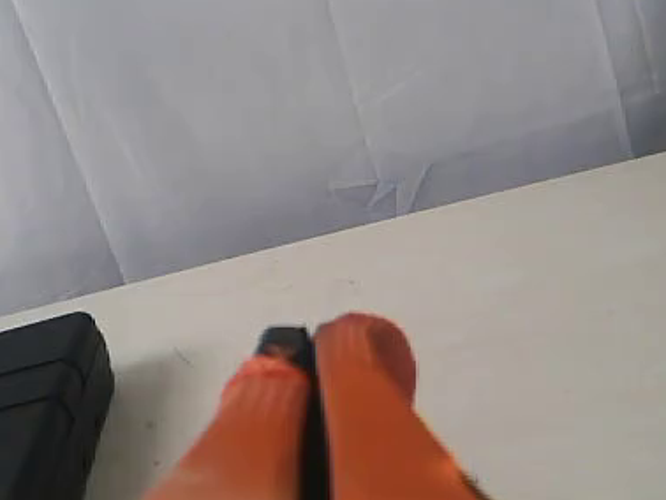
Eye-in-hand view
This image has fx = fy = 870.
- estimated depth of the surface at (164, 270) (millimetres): 801
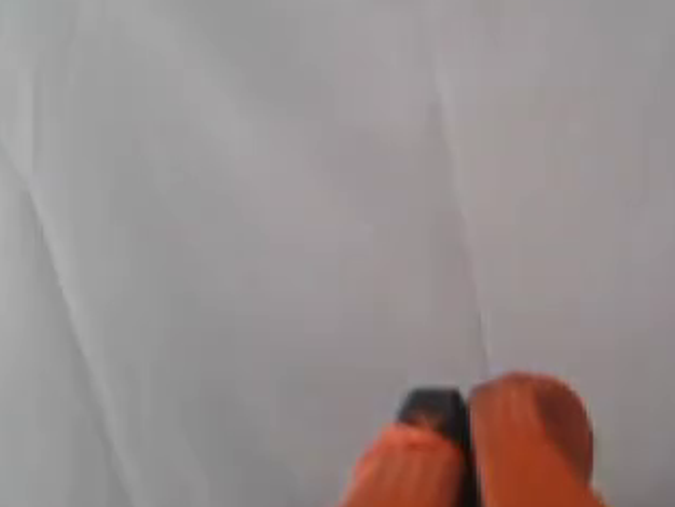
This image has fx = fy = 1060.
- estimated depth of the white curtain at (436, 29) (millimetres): 580
